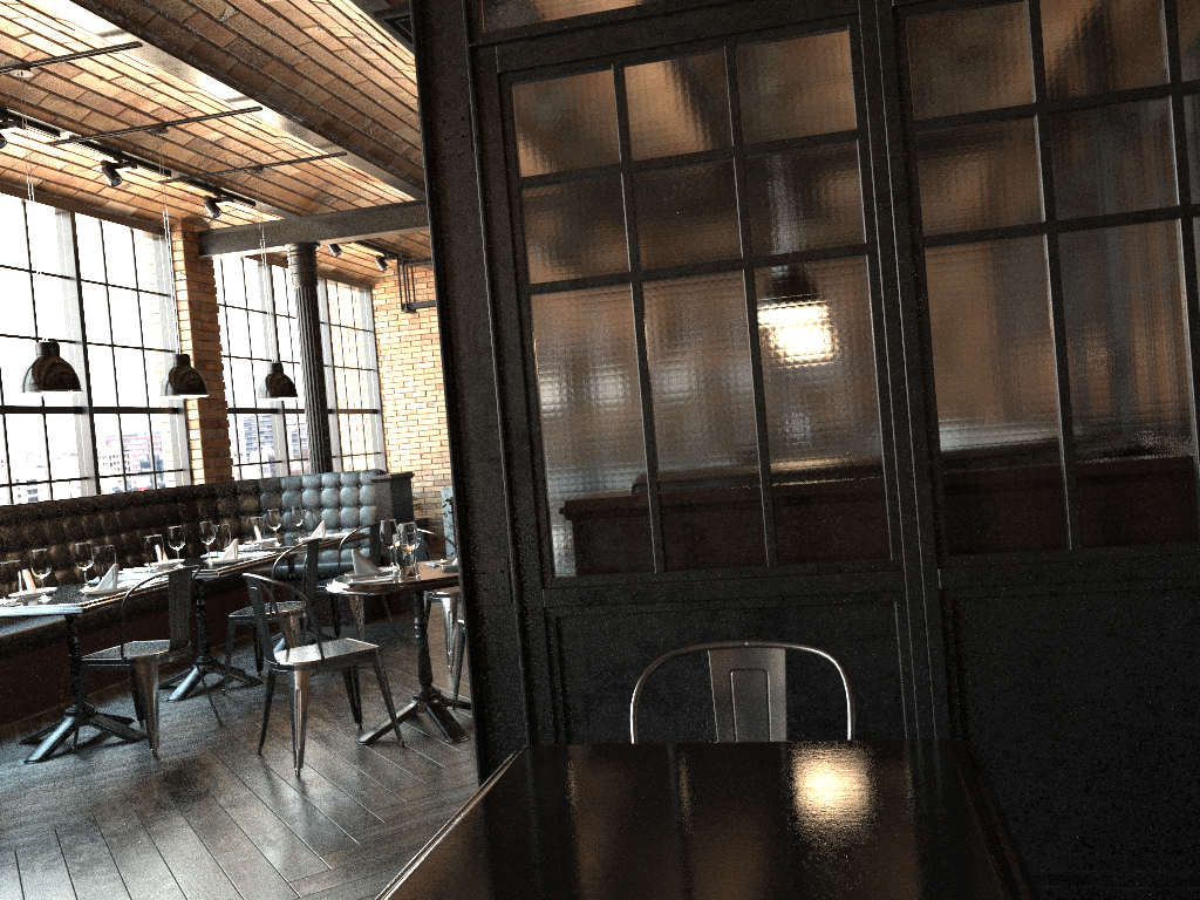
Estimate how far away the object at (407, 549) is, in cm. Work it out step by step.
Endpoints: (408, 522), (414, 575)
Physical size ≈ 24.8 cm
Apparent size = √((414 - 408)² + (575 - 522)²) = 53 px
Focal length ≈ 1040 px
Depth = focal length · physical size / apparent size = 1040 · 24.8 / 53 = 486.6 cm
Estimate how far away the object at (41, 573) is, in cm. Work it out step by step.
Endpoints: (40, 548), (44, 594)
Physical size ≈ 23.2 cm
Apparent size = √((44 - 40)² + (594 - 548)²) = 46 px
Depth = focal length · physical size / apparent size = 1040 · 23.2 / 46 = 524.5 cm
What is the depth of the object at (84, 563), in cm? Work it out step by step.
Endpoints: (81, 541), (86, 586)
Physical size ≈ 23.6 cm
Apparent size = √((86 - 81)² + (586 - 541)²) = 45 px
Depth = focal length · physical size / apparent size = 1040 · 23.6 / 45 = 545.4 cm
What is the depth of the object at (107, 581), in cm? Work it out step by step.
Endpoints: (81, 592), (117, 564)
Physical size ≈ 23.0 cm
Apparent size = √((117 - 81)² + (592 - 564)²) = 46 px
Depth = focal length · physical size / apparent size = 1040 · 23.0 / 46 = 520.0 cm
